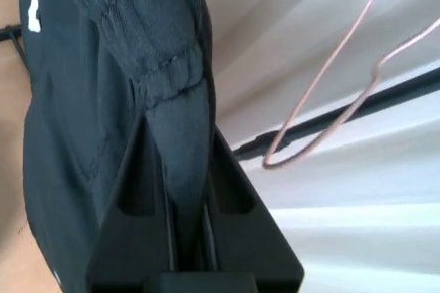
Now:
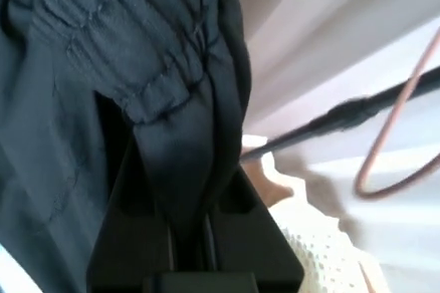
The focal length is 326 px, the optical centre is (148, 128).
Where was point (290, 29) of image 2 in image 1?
[247, 78]
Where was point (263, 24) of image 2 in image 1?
[227, 68]
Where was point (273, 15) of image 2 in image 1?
[236, 62]
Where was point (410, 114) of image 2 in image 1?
[326, 174]
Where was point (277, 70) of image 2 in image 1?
[230, 112]
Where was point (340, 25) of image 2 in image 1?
[286, 83]
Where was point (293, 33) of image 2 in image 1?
[249, 82]
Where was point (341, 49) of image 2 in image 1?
[283, 104]
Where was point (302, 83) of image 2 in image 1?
[248, 129]
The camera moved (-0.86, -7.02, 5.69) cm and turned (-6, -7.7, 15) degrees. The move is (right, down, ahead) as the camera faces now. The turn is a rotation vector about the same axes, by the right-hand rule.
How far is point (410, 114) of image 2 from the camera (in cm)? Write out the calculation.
Same point in image 1: (326, 174)
Lens distortion: too large to triangulate
Depth ≈ 70.3 cm
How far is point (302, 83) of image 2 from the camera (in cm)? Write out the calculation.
Same point in image 1: (248, 129)
Lens distortion: small
Corrected for the turn = (248, 129) rotated by (6, 7.7, -15) degrees = (291, 61)
Parallax in y = 61 − 83 = -22 px
Pixels from centre = 61 − 128 = -67 px
Depth = (focal length × move down − pixels from centre × move ahead) / parallax = (326 × (-7.02) − (-67) × 5.69) / (-22) = (-2288.52 − (-381.23)) / (-22) = -1907.29 / (-22) = 86.7 cm
